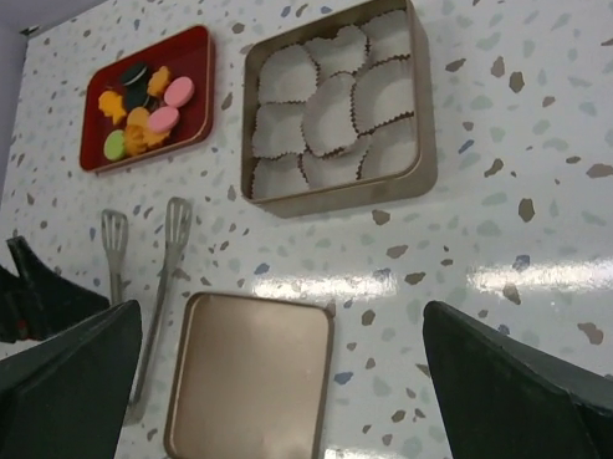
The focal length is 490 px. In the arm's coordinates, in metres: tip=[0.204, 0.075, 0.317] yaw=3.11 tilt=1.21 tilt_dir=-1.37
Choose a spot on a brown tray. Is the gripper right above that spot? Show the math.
Brown tray: pixel (253, 366)
Where the gripper would land: (477, 358)
Gap right in the image ≈ -0.222 m
Gap up in the image ≈ -0.001 m
Image right, in the arm's axes = (cos(yaw), sin(yaw)) = (cos(3.11), sin(3.11)) = (-1.000, 0.032)
Image up, in the arm's axes = (-sin(yaw), cos(yaw)) = (-0.032, -1.000)
Move = gap right * image right + gap up * image up = -0.222 * (-1.000, 0.032) + (-0.001) * (-0.032, -1.000) = (0.222, -0.006) m
Goal = tip + move = (0.204, 0.075) + (0.222, -0.006) = (0.426, 0.069) m
Distance to move = sqrt(0.222^2 + (-0.006)^2) = 0.222 m
Lined up (within 0.02 m)? 0.222 >= 0.02, so no
